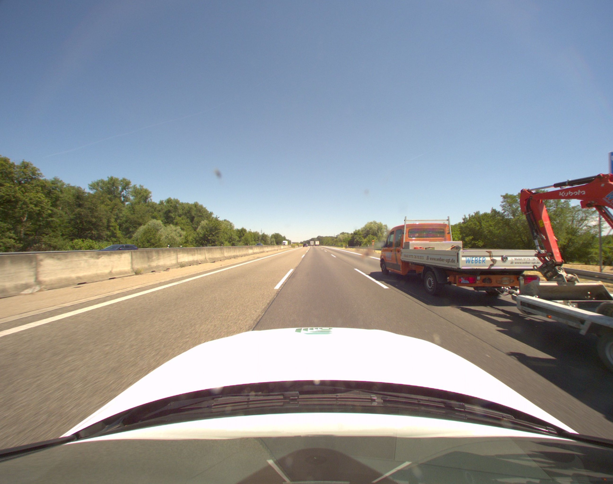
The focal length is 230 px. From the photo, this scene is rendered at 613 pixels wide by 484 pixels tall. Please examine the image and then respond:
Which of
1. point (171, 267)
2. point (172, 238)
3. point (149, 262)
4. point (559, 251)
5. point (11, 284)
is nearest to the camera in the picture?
point (559, 251)

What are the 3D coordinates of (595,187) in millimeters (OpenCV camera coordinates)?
(4439, -814, 3581)

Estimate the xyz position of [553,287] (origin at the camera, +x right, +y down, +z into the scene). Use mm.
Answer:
(4628, 881, 4381)

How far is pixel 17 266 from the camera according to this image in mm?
6721

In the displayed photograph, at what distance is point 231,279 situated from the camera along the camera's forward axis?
948 cm

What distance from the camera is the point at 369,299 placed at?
607 cm

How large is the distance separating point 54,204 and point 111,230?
75.5 feet

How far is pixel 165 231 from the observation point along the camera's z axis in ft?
223

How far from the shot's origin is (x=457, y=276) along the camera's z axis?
18.1ft

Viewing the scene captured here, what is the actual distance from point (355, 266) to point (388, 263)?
432cm

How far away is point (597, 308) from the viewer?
318cm

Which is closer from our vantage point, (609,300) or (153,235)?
(609,300)

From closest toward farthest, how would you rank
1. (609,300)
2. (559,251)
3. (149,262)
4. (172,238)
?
(609,300) < (559,251) < (149,262) < (172,238)

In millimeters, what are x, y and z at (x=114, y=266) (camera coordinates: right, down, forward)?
(-8444, 1085, 9847)

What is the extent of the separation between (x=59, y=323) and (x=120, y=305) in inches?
48.8

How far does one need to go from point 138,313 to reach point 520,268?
7.67m

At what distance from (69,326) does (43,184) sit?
71.2 metres

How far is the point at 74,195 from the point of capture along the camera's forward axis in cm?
6392

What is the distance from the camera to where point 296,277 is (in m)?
10.1

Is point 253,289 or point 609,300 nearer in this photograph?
point 609,300

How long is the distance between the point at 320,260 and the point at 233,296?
13.9 metres

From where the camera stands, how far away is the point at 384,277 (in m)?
9.92

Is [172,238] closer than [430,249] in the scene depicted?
No
